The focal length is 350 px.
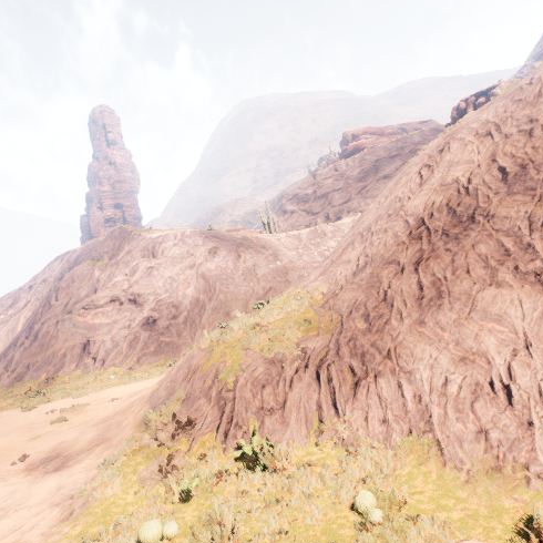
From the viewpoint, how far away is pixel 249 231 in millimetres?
48292

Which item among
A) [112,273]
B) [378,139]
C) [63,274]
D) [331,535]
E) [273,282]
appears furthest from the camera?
[378,139]

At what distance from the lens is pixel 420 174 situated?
12.3m

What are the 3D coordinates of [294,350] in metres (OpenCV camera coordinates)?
(0.53, 1.94, 9.18)

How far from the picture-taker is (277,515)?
559 centimetres

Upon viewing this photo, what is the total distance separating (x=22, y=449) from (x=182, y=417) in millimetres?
6633

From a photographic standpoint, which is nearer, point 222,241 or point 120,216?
point 222,241

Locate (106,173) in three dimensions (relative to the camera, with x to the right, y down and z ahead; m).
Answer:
(-29.89, -17.86, 60.82)

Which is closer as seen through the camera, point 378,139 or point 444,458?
point 444,458

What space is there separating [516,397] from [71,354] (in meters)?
25.9

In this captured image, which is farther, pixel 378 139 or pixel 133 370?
pixel 378 139

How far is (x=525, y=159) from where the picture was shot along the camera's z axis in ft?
28.7

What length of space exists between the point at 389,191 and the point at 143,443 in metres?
12.9

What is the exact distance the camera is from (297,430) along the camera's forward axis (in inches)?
307

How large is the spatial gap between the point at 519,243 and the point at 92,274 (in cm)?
3186

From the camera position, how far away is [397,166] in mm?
47470

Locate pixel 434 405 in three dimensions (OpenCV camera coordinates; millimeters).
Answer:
(2823, 2288, 6677)

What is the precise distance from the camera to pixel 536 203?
7.81 meters

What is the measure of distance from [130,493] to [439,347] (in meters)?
6.61

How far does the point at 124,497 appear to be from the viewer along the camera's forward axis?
7054 mm

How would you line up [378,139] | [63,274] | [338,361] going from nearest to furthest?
[338,361], [63,274], [378,139]

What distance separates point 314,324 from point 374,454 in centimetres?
404

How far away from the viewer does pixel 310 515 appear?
547 centimetres
